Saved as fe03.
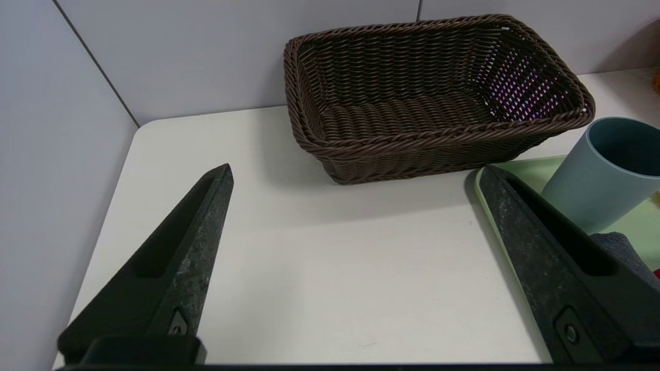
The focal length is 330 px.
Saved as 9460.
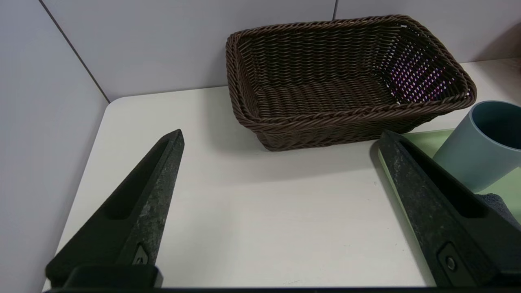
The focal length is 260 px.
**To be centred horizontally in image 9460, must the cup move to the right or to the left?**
left

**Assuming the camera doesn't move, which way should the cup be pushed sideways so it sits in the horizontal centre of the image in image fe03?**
left

